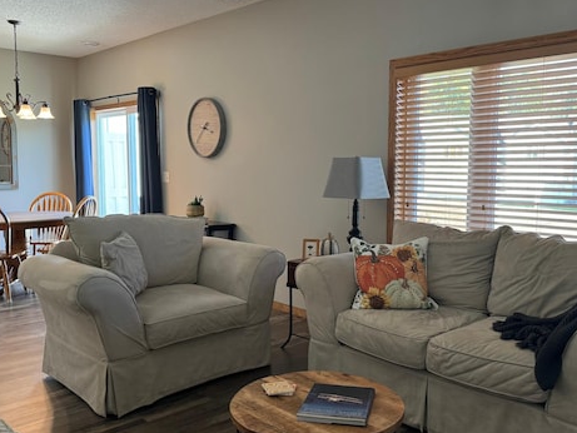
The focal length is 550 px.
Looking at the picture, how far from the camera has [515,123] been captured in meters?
3.15

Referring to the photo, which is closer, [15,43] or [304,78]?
[304,78]

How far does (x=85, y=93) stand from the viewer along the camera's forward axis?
7.26 metres

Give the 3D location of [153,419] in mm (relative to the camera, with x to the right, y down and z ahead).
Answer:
(-661, 999, 2757)

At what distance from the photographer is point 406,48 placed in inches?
143

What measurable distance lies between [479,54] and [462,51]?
117 millimetres

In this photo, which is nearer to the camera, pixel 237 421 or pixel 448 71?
pixel 237 421

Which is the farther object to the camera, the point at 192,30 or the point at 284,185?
the point at 192,30

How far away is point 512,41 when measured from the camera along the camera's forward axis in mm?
3075

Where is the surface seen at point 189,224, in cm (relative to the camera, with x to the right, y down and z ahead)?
(-64, 5, 362)

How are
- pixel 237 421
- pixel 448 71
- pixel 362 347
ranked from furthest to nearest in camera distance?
pixel 448 71
pixel 362 347
pixel 237 421

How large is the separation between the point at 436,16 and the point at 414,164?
3.10ft

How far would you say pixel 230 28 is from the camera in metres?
5.01

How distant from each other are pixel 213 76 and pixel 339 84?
1.62 metres

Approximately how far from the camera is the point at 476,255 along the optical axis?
9.45 ft

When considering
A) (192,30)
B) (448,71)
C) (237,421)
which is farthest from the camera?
(192,30)

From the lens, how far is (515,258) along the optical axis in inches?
106

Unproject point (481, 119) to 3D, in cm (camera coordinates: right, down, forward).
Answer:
(117, -59, 331)

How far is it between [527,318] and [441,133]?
4.85 ft

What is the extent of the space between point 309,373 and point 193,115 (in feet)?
12.6

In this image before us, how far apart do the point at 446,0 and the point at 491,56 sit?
1.68 ft

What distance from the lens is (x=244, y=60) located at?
490 centimetres

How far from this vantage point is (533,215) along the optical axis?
3096 mm
